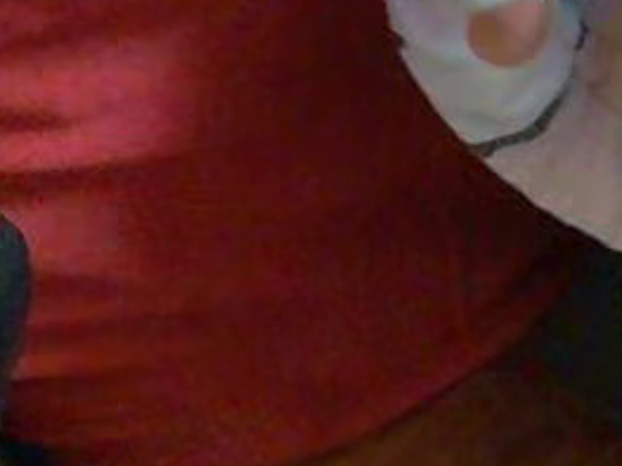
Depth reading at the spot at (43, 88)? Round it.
From the lens, the spot at (43, 88) is about 25 cm away.
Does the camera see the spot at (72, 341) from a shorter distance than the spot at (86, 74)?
No.
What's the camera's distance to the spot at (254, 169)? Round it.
Judging by eye, the spot at (254, 169) is 34 cm from the camera.
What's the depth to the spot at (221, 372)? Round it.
In this image, the depth of the spot at (221, 372) is roughly 46 cm.
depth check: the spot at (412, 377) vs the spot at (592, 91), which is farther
Of the spot at (412, 377) and the spot at (592, 91), the more remote from the camera is the spot at (412, 377).
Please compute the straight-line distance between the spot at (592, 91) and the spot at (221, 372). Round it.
The Euclidean distance from the spot at (592, 91) to the spot at (221, 372) measures 22 cm.
